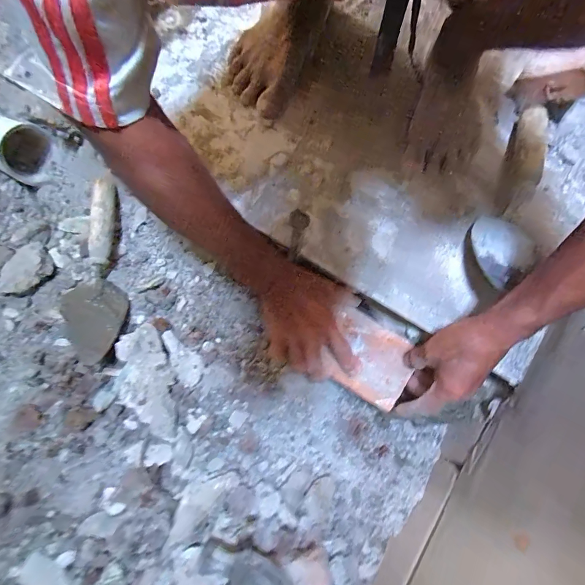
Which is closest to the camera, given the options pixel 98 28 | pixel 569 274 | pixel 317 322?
pixel 98 28

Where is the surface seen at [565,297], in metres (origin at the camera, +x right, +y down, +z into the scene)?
(0.232, 0.004, 0.285)

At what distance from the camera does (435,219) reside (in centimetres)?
45.0

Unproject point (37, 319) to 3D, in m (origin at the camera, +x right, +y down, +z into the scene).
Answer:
(-0.355, 0.037, 0.480)

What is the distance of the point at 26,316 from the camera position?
481mm

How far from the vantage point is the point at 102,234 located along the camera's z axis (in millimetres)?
483

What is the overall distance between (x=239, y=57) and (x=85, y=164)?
290 millimetres

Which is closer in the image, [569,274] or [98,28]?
[98,28]

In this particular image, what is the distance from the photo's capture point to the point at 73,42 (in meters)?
0.211

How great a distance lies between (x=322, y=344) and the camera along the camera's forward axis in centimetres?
40.6

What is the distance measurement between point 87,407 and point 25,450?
0.355ft

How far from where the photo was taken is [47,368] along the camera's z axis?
1.539 feet

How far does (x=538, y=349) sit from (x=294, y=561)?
0.373 m

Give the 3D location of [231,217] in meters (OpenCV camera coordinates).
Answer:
(-0.071, -0.088, 0.397)

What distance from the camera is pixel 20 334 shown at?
1.555 ft

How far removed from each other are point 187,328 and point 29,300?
22.7cm

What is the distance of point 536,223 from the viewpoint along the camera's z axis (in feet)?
1.448

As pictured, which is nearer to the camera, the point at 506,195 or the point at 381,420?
the point at 506,195

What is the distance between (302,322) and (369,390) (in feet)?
0.398

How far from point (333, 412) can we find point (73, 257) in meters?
0.453

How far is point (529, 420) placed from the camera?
13.49 inches

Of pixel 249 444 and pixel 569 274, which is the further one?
pixel 249 444

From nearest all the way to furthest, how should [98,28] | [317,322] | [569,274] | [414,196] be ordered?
[98,28], [569,274], [317,322], [414,196]
